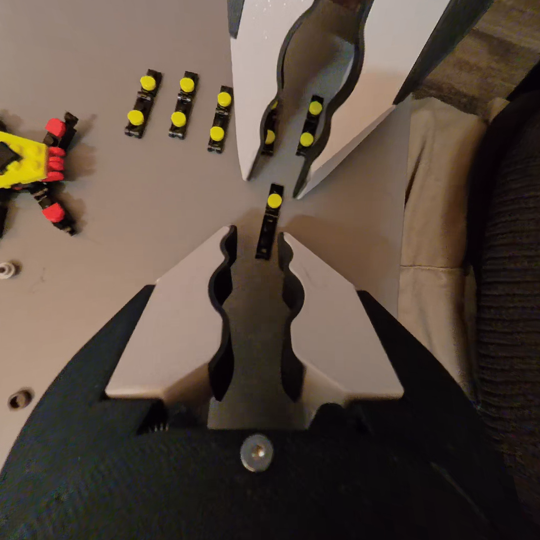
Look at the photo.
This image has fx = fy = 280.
Relative to the camera, is point (440,224) farther off than point (332,110)? Write 1 for yes and 0 for no.
Answer:
1
Relative to the camera, is point (493,439) farther off than point (418,58)? Write 1 for yes and 0 for no.
Answer:
1
Relative to the camera, is point (502,187) farther off than point (260,81)? Write 1 for yes and 0 for no.
Answer:
1
